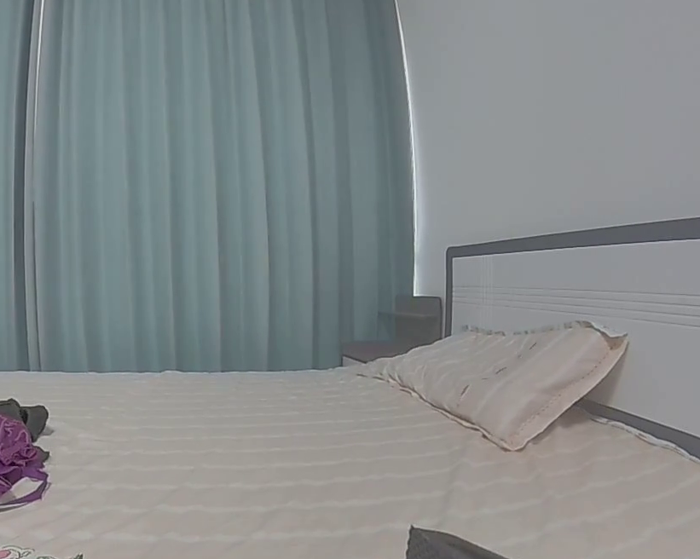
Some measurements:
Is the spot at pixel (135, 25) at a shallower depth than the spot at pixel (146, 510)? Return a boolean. False
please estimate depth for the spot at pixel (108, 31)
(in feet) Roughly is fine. 5 feet.
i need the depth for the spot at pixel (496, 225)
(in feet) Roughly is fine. 5 feet.
